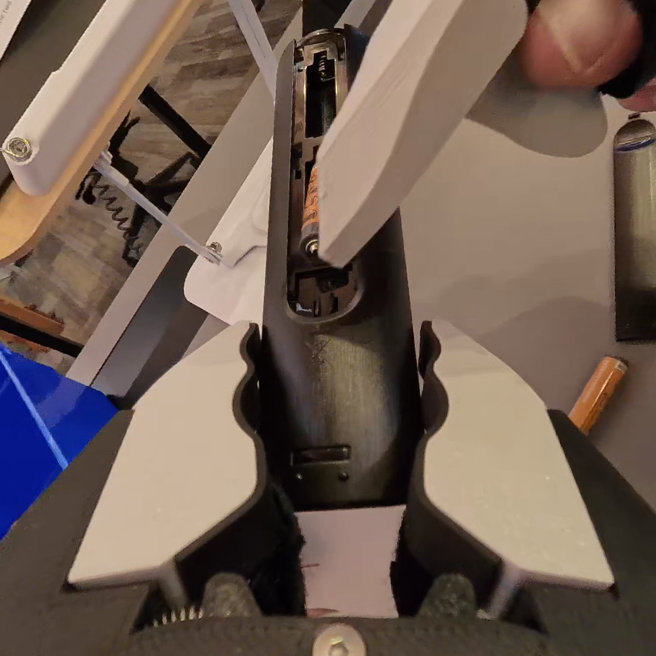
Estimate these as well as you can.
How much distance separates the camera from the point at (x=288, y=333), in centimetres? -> Roughly 11.2 cm.
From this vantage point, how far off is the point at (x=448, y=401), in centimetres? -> Roughly 9.1 cm.
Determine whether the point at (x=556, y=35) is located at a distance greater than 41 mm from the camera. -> Yes.
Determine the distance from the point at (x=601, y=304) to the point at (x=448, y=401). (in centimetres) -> Roughly 16.0 cm.
